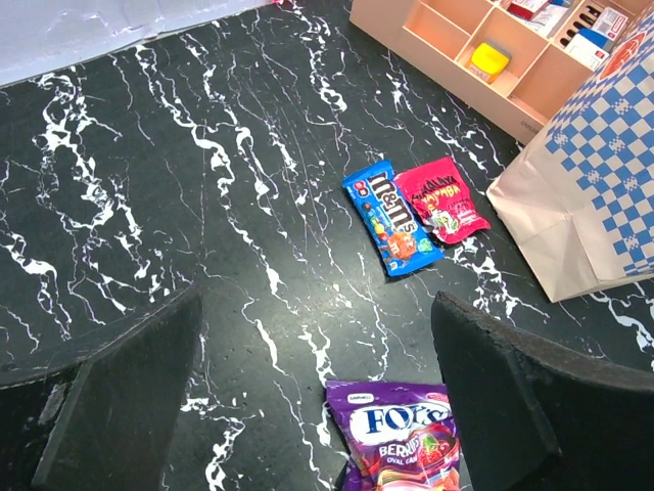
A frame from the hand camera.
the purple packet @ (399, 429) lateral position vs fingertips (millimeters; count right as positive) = 71
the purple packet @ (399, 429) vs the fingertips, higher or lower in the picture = lower
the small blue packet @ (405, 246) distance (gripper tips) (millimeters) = 307
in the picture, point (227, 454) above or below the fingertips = below
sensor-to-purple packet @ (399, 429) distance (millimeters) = 347
